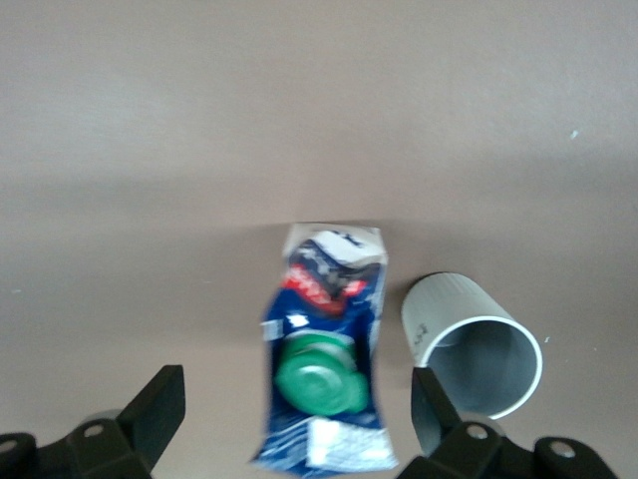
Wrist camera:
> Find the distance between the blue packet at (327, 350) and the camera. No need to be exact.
The depth is 16 centimeters.
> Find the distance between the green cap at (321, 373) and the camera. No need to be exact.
The depth is 16 centimeters.
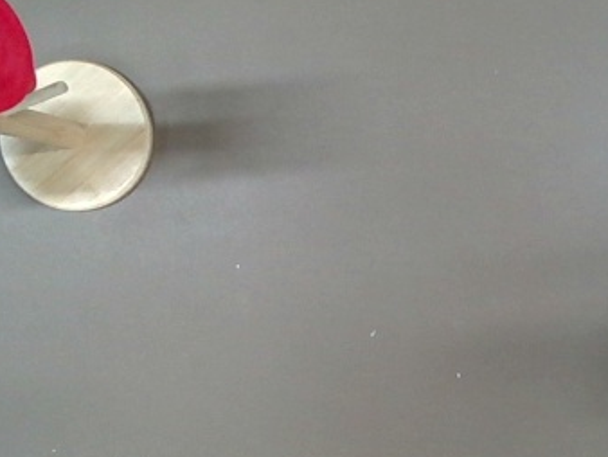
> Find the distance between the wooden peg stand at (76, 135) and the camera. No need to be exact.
The depth is 60 centimeters.
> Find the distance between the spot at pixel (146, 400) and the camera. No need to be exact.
The depth is 63 centimeters.
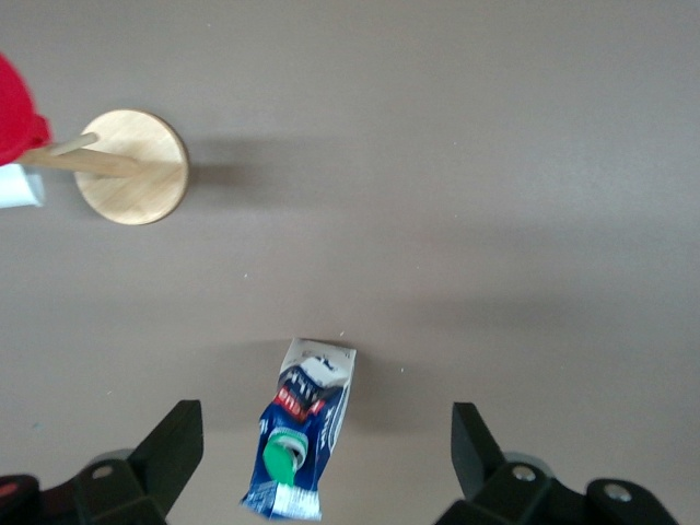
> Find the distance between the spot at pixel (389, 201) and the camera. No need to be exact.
The depth is 47 centimeters.
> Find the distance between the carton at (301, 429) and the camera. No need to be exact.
The depth is 32 centimeters.
